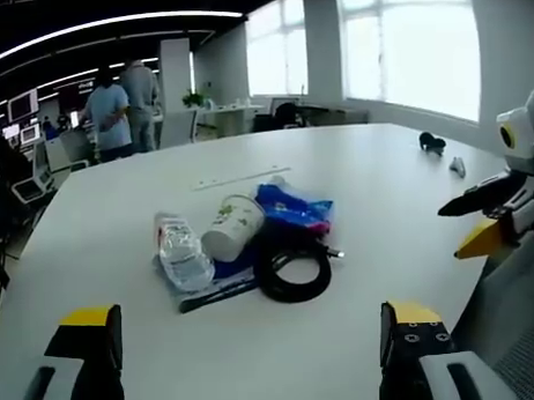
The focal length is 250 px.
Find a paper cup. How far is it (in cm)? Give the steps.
Position in the image: (238, 220)
Edge pixels: (215, 218), (250, 238)
Size in pixels = sqrt((250 - 215)**2 + (238 - 218)**2) = 40 px
Actual size ~ 5.3 cm
Depth = focal length * actual size / size in pixels = 250 * 5.3 / 40 = 33.1 cm
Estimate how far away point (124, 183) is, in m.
0.707
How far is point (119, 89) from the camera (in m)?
2.032
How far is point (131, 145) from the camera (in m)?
2.398
